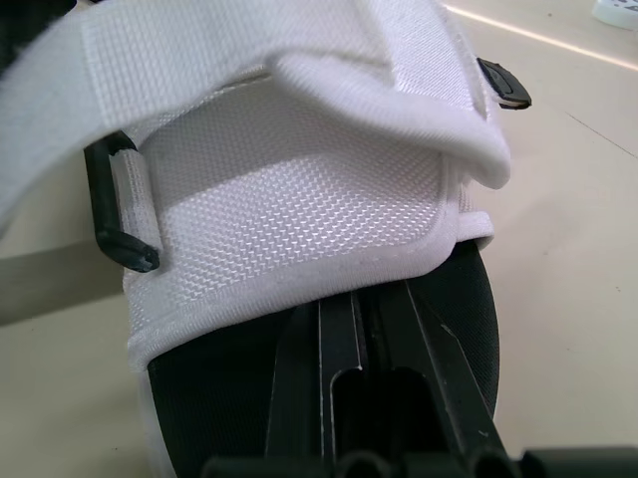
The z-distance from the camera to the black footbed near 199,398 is 85 mm.
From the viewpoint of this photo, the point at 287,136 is 81 mm away.
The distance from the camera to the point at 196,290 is 79 mm.
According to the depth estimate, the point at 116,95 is 62 mm from the camera.
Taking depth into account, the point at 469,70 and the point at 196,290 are 78 mm apart.
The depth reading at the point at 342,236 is 72 mm.
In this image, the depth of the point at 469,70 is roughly 89 mm.
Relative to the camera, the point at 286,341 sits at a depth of 65 mm.
